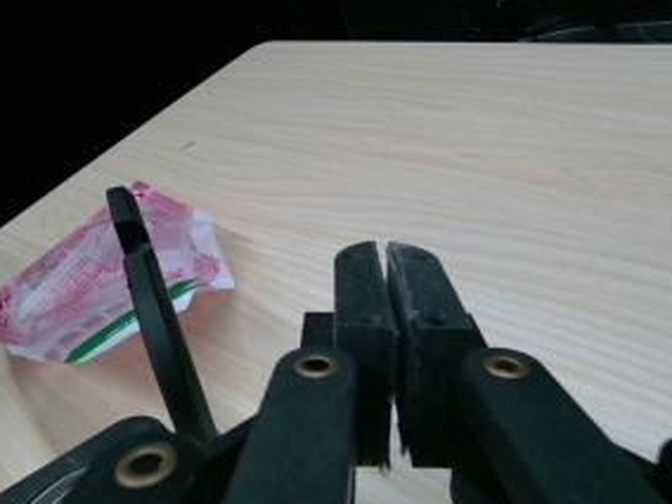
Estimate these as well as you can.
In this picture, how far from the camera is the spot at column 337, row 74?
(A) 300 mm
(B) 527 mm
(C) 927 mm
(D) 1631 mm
(B)
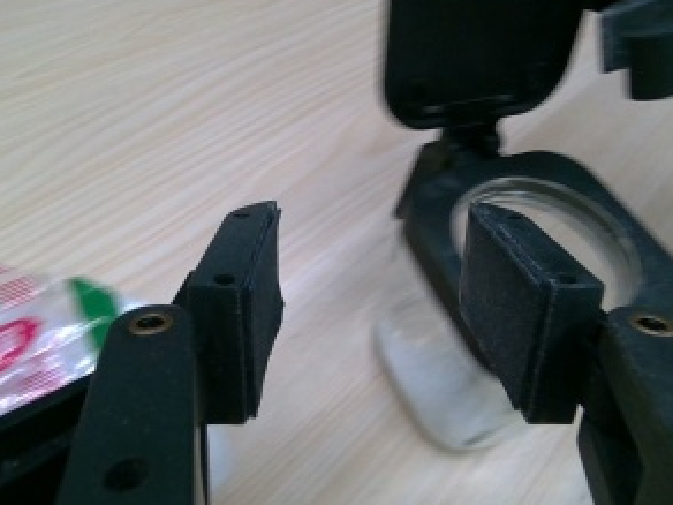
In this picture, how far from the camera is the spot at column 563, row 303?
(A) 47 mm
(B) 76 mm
(B)
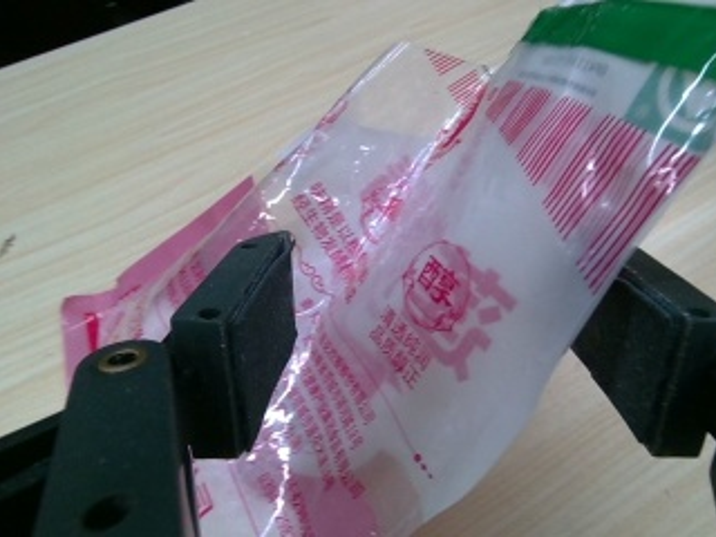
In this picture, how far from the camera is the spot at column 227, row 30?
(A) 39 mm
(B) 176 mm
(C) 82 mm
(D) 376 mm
(D)
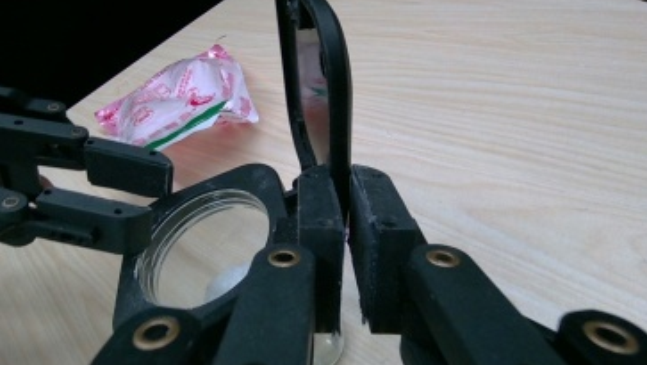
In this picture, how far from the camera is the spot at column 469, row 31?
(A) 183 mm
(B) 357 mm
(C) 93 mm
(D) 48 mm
(B)
